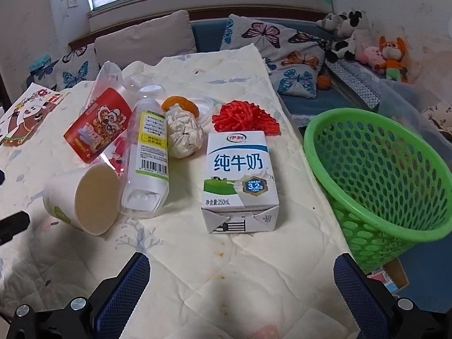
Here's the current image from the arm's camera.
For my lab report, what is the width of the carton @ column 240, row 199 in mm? About 61 millimetres.
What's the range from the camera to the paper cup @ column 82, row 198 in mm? Looks like 174 millimetres.
